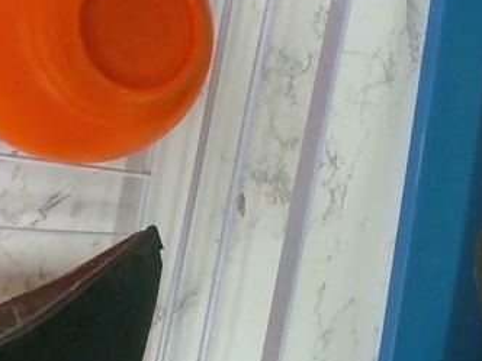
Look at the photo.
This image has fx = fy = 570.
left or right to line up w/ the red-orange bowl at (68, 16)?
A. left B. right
A
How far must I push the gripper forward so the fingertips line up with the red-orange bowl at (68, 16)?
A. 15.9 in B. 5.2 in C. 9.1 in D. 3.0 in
D
